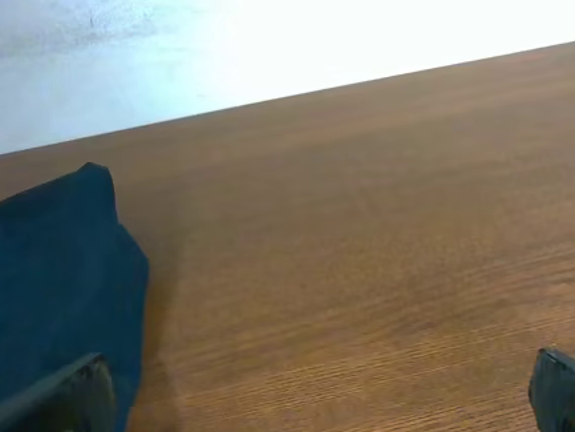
How far off is point x=145, y=392 from whoever took this picture? I need it in cm. Reply in plain English.
That's 27.7 cm.
Figure out the depth difference between point x=193, y=208 and the closer point x=457, y=277
I need it in cm. Reply in plain English.
The gap is 12.8 cm.
Taking depth into account, what's the distance between point x=327, y=154 and point x=193, y=208? I need it in cm. Reply in plain English.
~15.0 cm
What is the distance between the camera and point x=327, y=154? I need it in cm. Reply in plain English.
The camera is 46.3 cm from point x=327, y=154.
